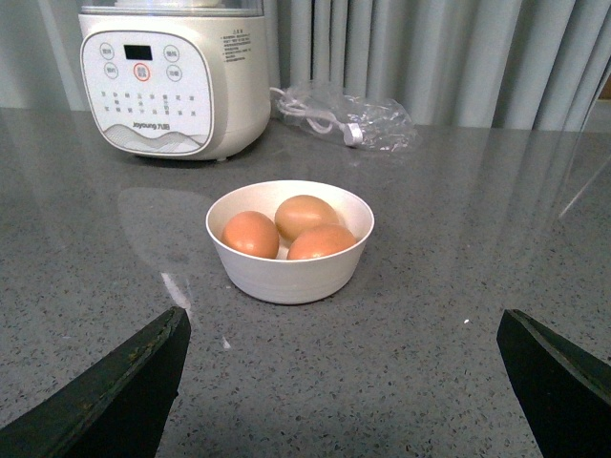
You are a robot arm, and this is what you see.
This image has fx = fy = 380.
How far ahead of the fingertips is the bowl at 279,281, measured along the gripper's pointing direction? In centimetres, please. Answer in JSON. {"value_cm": 11.4}
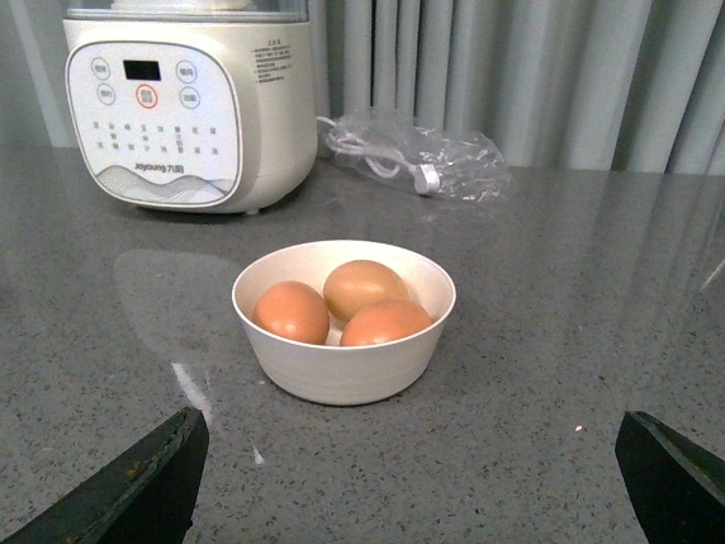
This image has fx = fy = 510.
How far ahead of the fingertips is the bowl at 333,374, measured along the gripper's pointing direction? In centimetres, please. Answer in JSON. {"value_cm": 11.4}
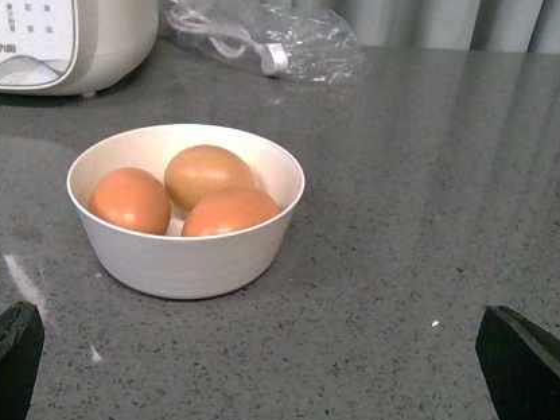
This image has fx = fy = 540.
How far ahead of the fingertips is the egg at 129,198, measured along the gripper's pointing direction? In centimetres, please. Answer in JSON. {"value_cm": 15.2}
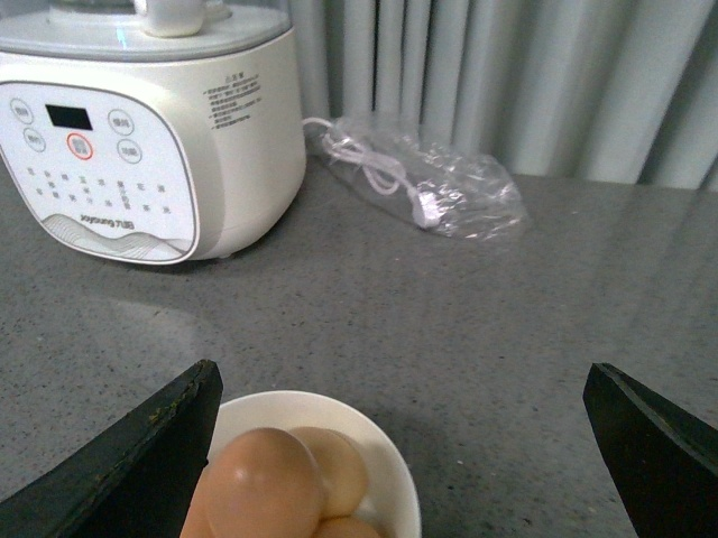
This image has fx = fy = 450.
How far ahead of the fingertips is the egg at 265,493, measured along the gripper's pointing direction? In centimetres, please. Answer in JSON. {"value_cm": 1.6}
